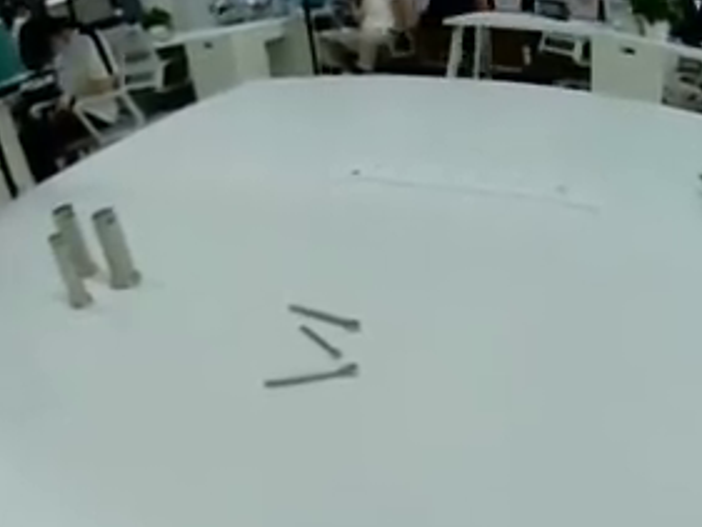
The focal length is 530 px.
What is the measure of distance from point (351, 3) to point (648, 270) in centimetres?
479.6

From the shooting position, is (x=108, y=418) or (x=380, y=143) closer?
(x=108, y=418)

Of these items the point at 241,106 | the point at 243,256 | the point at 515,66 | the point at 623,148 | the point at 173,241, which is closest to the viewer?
the point at 243,256

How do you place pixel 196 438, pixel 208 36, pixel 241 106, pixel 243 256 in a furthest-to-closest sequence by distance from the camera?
pixel 208 36 → pixel 241 106 → pixel 243 256 → pixel 196 438

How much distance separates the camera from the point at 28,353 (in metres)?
0.33

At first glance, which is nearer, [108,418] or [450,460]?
[450,460]

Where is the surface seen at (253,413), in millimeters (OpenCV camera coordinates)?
(-50, 79, 269)

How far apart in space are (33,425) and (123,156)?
59.1 centimetres

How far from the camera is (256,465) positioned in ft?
0.78

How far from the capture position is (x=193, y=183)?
0.60 metres

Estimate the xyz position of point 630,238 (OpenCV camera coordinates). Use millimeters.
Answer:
(250, -31, 424)

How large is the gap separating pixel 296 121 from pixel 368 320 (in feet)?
1.78

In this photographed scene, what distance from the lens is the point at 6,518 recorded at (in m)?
0.20

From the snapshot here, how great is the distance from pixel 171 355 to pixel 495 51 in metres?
4.96

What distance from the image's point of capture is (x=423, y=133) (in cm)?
69.5

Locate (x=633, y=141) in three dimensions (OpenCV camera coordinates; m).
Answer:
(0.416, -0.187, 0.678)

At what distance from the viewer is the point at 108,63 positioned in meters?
2.21

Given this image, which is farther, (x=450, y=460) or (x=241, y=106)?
(x=241, y=106)

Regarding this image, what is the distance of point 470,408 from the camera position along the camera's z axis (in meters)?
0.27

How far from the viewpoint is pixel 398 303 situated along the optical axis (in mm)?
353

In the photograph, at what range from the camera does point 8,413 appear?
272 millimetres

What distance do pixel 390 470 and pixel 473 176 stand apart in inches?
15.21

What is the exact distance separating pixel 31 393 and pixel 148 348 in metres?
0.09
